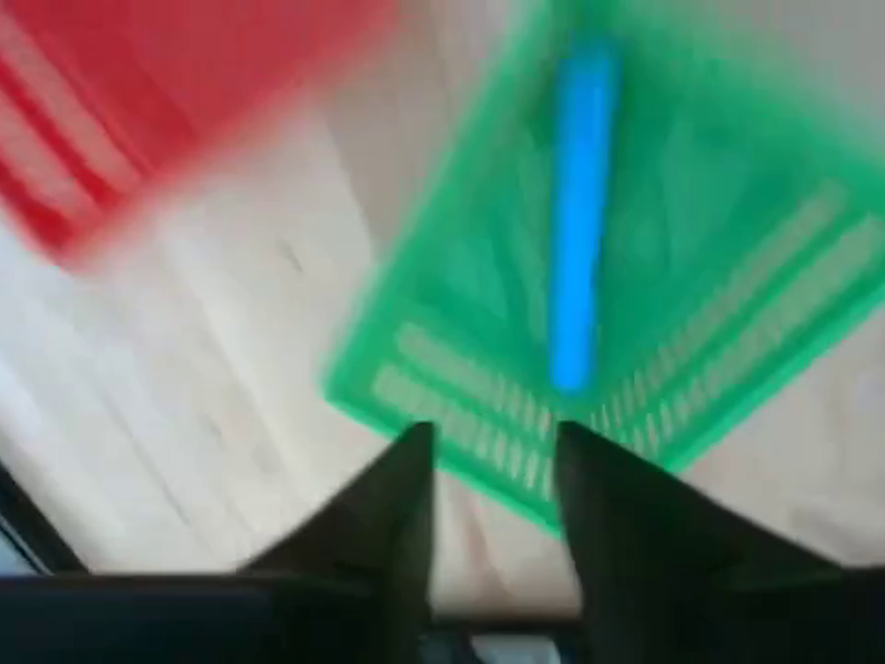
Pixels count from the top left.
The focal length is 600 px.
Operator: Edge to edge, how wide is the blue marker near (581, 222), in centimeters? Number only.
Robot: 1.6
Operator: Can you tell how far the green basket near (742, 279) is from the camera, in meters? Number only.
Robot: 0.200
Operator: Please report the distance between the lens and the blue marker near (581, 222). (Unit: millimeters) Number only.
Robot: 193
